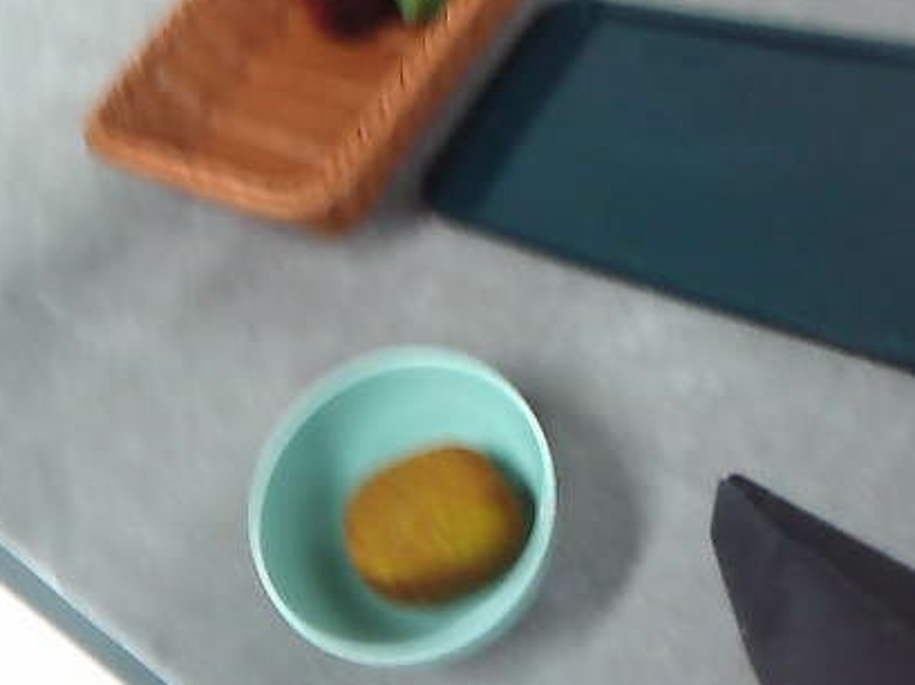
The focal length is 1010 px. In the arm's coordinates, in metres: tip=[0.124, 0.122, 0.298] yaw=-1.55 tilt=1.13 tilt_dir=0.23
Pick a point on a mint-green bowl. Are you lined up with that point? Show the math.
Mint-green bowl: at (397, 404)
Going straight down, the gripper lands: below the picture
Gap right in the picture: about -0.077 m
Gap up in the picture: about 0.180 m
Picture right, in the arm's axes = (cos(yaw), sin(yaw)) = (cos(-1.55), sin(-1.55)) = (0.021, -1.000)
Picture up, in the arm's axes = (-sin(yaw), cos(yaw)) = (1.000, 0.021)
Move = gap right * picture right + gap up * picture up = -0.077 * (0.021, -1.000) + 0.180 * (1.000, 0.021) = (0.178, 0.081) m
Goal = tip + move = (0.124, 0.122) + (0.178, 0.081) = (0.302, 0.203) m
Length of the move = sqrt(0.178^2 + 0.081^2) = 0.196 m
Lined up (within 0.02 m)? 0.196 >= 0.02, so no
